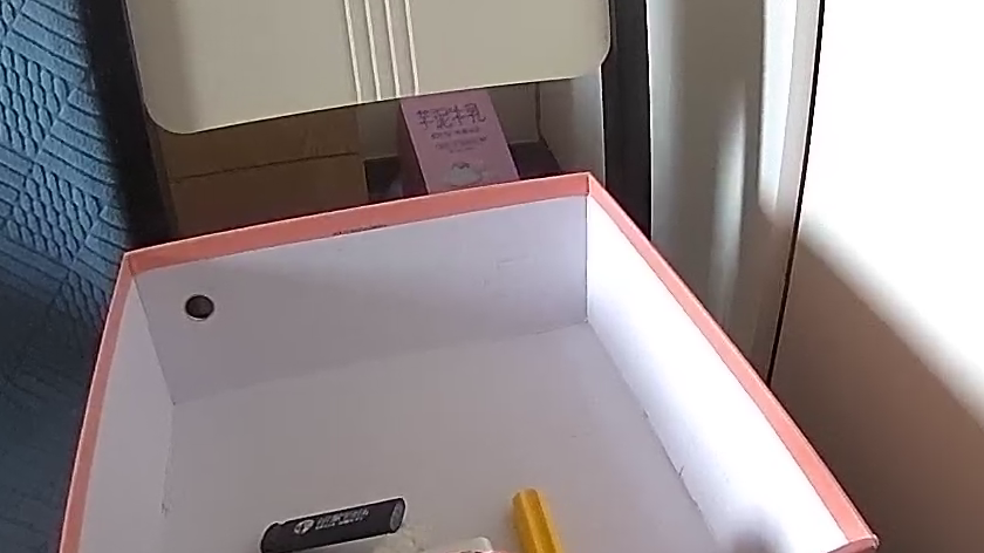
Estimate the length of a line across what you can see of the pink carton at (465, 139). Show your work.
Actual size ≈ 18.3 cm
Endpoints: (398, 148), (504, 135)
Size in pixels = sqrt((504 - 398)^2 + (148 - 135)^2) = 107 px
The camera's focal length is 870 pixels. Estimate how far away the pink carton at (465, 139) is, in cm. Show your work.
Distance from the camera = focal length * actual size / size in pixels = 870 * 18.3 / 107 = 148.8 cm
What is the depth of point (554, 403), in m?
0.551
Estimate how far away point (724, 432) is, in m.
0.405
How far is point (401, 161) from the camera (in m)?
1.502
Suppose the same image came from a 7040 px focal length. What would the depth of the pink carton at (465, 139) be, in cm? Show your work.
Distance from the camera = focal length * actual size / size in pixels = 7040 * 18.3 / 107 = 1204.0 cm
